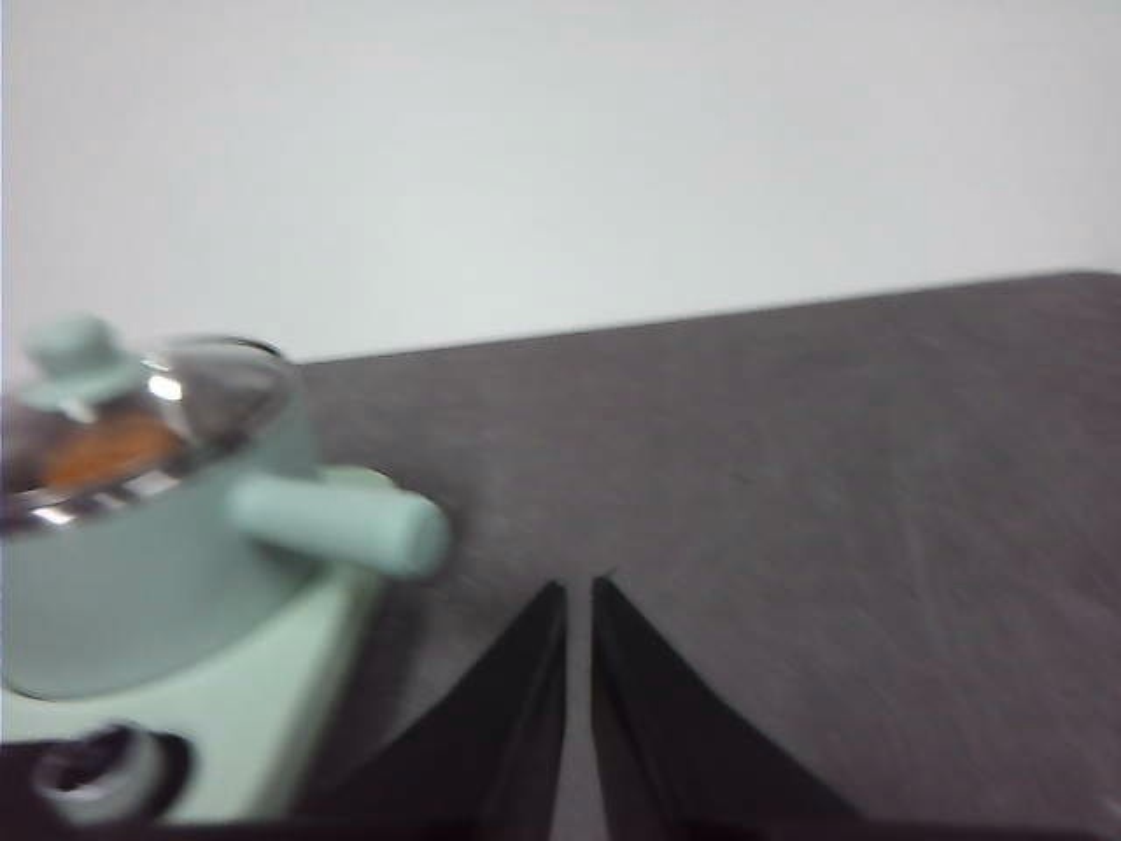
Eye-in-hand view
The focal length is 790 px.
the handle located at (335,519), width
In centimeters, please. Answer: roughly 2.9cm
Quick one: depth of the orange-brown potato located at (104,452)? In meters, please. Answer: roughly 0.326m
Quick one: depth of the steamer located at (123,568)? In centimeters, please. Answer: roughly 29.4cm
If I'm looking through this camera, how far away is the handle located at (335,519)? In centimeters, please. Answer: roughly 29.4cm
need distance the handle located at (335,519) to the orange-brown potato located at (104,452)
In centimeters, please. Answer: roughly 11.2cm
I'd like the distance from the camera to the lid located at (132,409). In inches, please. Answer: roughly 13.1in
